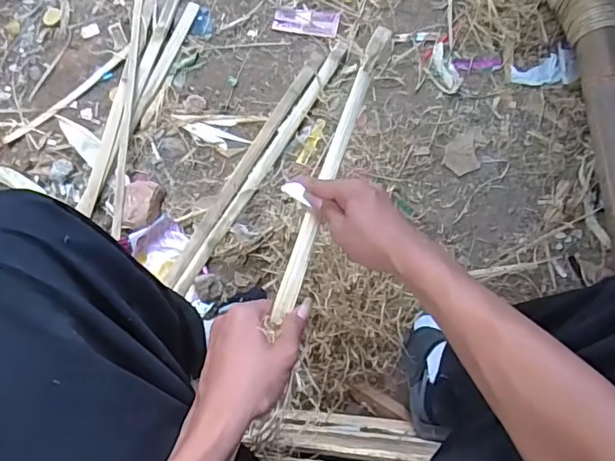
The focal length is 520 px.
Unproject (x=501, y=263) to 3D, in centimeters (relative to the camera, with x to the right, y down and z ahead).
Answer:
(31.8, 5.4, 85.0)

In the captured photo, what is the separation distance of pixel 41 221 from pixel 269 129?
61.8cm

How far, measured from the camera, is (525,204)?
2.856ft

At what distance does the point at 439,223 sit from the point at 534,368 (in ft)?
1.883

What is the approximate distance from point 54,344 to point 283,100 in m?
0.692

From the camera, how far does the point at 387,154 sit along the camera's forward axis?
0.914 m

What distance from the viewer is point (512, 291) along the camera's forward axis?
844 millimetres

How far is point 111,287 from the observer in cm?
38.2

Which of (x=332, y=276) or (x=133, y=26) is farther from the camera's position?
(x=133, y=26)

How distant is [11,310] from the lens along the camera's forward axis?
0.321m

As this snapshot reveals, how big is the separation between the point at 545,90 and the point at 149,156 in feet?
2.340

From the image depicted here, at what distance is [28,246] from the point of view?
0.334m

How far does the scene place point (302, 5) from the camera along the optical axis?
3.270 feet

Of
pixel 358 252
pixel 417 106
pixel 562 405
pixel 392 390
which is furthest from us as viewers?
pixel 417 106

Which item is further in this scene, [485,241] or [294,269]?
[485,241]

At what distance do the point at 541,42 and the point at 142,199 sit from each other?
29.85 inches

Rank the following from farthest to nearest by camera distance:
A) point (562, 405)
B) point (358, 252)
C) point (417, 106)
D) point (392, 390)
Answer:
1. point (417, 106)
2. point (392, 390)
3. point (358, 252)
4. point (562, 405)

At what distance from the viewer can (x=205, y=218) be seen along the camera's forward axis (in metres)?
0.884

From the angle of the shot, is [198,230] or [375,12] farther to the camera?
[375,12]

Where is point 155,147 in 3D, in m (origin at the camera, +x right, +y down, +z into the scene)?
(-0.276, -0.150, 0.941)

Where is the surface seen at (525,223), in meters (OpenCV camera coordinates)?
(0.362, -0.012, 0.860)

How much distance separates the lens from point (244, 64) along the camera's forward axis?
975 mm

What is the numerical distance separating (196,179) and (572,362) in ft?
2.385
